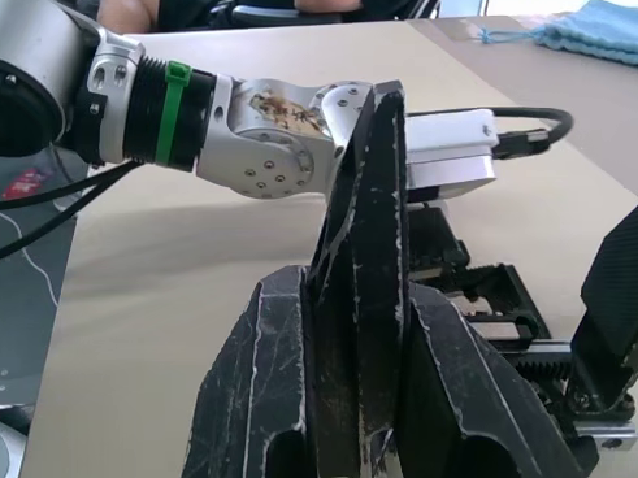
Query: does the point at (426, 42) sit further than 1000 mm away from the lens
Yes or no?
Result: No
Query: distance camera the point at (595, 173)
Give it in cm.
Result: Roughly 39.3 cm
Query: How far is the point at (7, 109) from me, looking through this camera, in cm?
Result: Roughly 22.7 cm
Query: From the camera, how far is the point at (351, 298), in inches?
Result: Roughly 2.9 in
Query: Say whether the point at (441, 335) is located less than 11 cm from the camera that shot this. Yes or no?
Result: Yes
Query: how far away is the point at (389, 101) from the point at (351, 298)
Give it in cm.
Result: Roughly 3.0 cm
